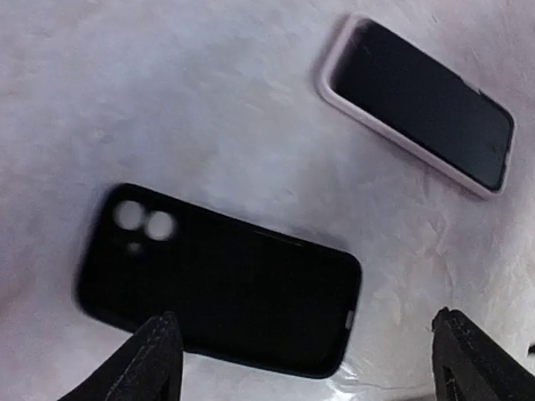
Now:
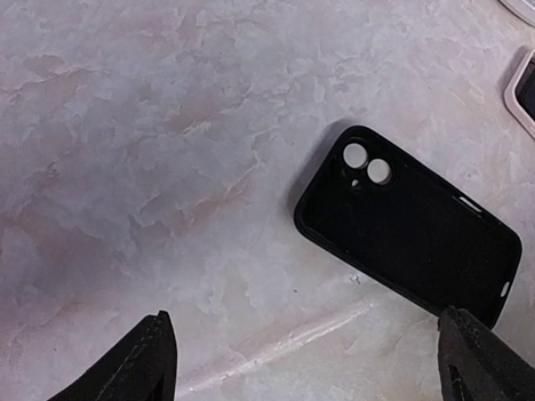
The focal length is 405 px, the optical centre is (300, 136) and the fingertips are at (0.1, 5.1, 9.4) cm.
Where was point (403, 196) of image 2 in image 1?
[192, 248]
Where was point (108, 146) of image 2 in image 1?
out of view
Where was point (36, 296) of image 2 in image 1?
out of view
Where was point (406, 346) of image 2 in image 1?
out of view
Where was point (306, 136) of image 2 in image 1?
[77, 206]
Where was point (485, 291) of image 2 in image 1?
[323, 328]
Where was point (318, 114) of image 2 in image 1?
[85, 179]
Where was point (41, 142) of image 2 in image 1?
out of view
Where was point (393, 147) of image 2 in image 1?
[167, 198]
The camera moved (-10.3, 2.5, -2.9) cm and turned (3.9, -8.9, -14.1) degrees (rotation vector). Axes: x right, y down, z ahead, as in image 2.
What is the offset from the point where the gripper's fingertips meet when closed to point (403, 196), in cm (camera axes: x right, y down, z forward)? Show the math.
Match in image 1: (192, 248)
Lens distortion: small
Without the rotation = (192, 248) rotated by (-3.9, 8.9, 14.1) degrees = (229, 252)
Shift in x = 229 - 403 = -174 px
Pixels from centre = 229 - 300 = -71 px
Depth = (focal length × move right - pixels from centre × move ahead) / shift = (405 × (-10.3) - (-71) × (-2.9)) / (-174) = (-4171.5 - 205.9) / (-174) = -4377.4 / (-174) = 25.2 cm
Right of the camera ≈ 6.6 cm
Down from the camera ≈ 3.8 cm
From the fingertips = (right, down, depth) - fingertips = (6.6, 3.8, 25.2) - (0.1, 5.1, 9.4) = (6.5, -1.3, 15.8) cm
Would closing now pinch that exact spot? no
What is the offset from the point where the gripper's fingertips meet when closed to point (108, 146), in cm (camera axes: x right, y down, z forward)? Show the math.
Match in image 1: out of view, so can't triangulate
Estimated depth ≈ 21.1 cm
Right of the camera ≈ -10.9 cm
Down from the camera ≈ 0.6 cm
From the fingertips = (right, down, depth) - fingertips = (-10.9, 0.6, 21.1) - (0.1, 5.1, 9.4) = (-11.0, -4.5, 11.7) cm
Would closing now pinch that exact spot? no
